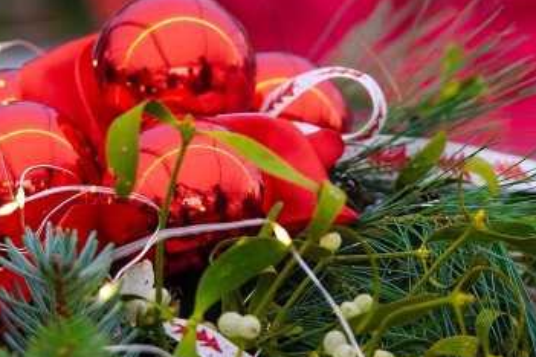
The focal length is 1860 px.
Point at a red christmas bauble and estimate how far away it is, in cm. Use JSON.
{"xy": [174, 55], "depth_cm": 73.7}
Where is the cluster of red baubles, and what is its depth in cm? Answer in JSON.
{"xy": [100, 89], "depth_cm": 75.2}
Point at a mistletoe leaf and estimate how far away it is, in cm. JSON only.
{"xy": [261, 157], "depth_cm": 65.5}
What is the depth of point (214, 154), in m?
0.699
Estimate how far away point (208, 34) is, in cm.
74.3
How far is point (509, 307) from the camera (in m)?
0.707
